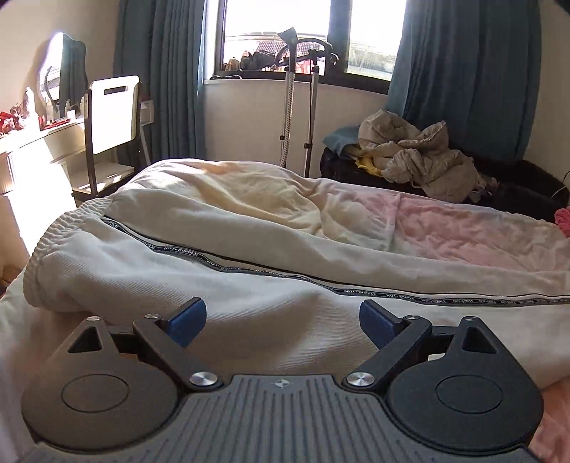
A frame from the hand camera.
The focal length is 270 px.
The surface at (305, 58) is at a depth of 110.9 cm.
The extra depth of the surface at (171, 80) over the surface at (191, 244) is 111.5 cm.
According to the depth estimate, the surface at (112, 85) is 87.6 cm from the camera.
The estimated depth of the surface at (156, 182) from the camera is 46.8 cm.
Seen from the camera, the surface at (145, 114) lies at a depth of 139.9 cm.
